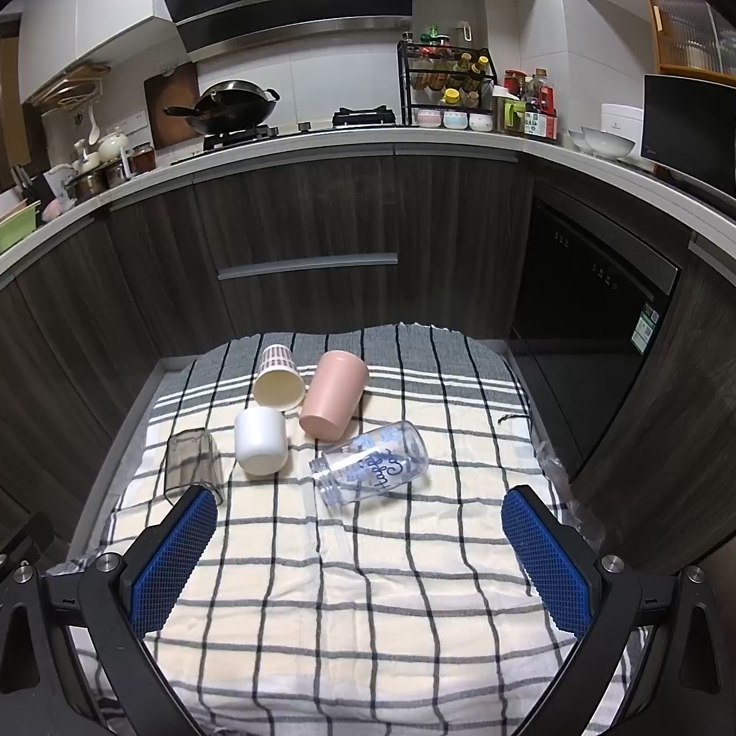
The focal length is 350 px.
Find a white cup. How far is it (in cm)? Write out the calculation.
Location: (260, 428)
Endpoints: (261, 406), (261, 475)
Apparent size = 475 - 406 = 69 px
True size ≈ 8.4 cm
Distance from the camera = focal length · true size / apparent size = 350 · 8.4 / 69 = 42.6 cm
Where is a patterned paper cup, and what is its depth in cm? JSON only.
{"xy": [278, 386], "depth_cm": 48.0}
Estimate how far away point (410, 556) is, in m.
0.334
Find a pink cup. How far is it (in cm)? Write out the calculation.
Location: (341, 376)
Endpoints: (317, 438), (349, 353)
Apparent size = √((349 - 317)² + (438 - 353)²) = 91 px
True size ≈ 11.9 cm
Distance from the camera = focal length · true size / apparent size = 350 · 11.9 / 91 = 45.8 cm
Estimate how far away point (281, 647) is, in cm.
26.5
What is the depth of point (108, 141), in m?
0.928
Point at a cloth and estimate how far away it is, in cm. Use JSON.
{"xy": [395, 614], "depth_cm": 28.8}
